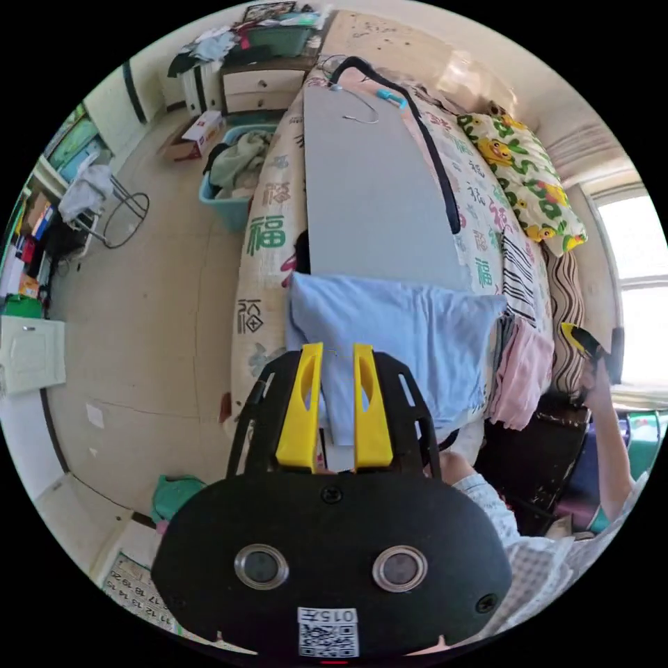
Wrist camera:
Q1. What's the camera depth reading for the spot at pixel (167, 337), in inches?
A1. 29.2 inches

Q2. Quick one: depth of the spot at pixel (420, 377), in inches?
A2. 18.1 inches

Q3. For this image, is the camera closer to the spot at pixel (298, 301) or not, when compared with the spot at pixel (465, 191)? True or false?
A3. True

